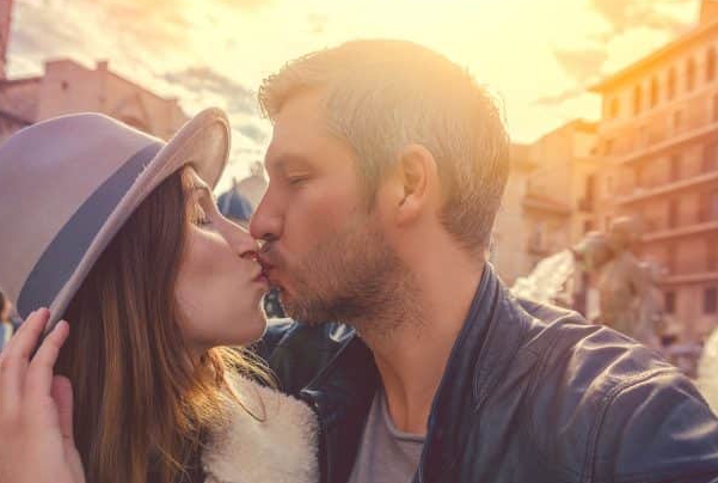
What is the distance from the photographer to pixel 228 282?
204 cm

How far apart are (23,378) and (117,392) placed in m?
0.25

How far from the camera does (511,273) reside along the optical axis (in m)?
43.1

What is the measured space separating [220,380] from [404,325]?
22.4 inches

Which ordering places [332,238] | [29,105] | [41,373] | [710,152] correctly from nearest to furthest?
[41,373] < [332,238] < [710,152] < [29,105]

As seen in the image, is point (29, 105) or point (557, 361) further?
point (29, 105)

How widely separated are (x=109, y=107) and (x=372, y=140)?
147ft

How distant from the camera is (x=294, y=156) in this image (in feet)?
7.13

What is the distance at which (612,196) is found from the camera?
48.3m

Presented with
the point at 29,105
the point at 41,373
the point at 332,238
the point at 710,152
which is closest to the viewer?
the point at 41,373

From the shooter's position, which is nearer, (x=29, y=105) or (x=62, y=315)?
(x=62, y=315)

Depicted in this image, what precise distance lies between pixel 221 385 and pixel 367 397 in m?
0.43

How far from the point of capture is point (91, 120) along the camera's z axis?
1.87 m

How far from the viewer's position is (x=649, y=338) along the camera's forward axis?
25.8ft

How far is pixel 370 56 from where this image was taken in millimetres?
2267

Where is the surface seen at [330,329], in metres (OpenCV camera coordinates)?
(-0.10, 0.30, 2.53)

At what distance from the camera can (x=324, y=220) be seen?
6.96ft

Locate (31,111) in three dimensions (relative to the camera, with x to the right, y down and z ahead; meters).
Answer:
(-22.35, -8.84, 51.10)

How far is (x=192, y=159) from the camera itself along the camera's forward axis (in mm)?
2043

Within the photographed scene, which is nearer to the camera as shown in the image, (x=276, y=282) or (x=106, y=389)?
(x=106, y=389)

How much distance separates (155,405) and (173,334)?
7.4 inches

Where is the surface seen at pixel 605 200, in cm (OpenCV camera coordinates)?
(1566, -260, 4874)

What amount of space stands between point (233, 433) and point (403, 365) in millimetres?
503
